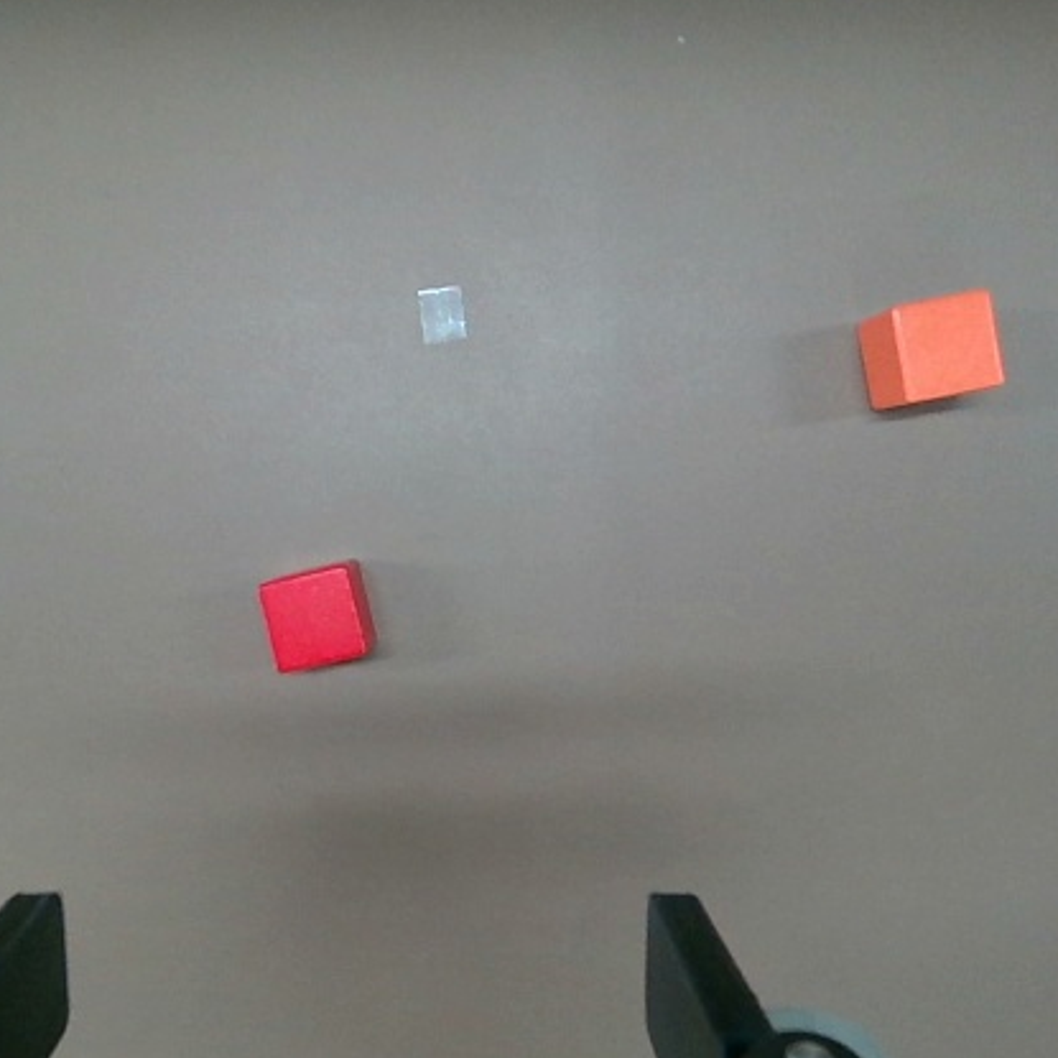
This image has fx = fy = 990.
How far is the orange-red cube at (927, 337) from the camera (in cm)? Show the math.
Actual size ≈ 4.8 cm
Opposite edges: (921, 302), (939, 395)
Apparent size = √((939 − 921)² + (395 − 302)²) = 95 px
Distance = focal length × actual size / apparent size = 990 × 4.8 / 95 = 50.0 cm
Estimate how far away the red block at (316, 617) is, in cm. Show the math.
Actual size ≈ 5.4 cm
Opposite edges: (269, 628), (369, 606)
Apparent size = √((369 − 269)² + (628 − 606)²) = 102 px
Distance = focal length × actual size / apparent size = 990 × 5.4 / 102 = 52.4 cm
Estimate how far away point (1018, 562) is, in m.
0.54
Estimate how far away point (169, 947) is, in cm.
57.5
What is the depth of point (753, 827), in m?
0.55
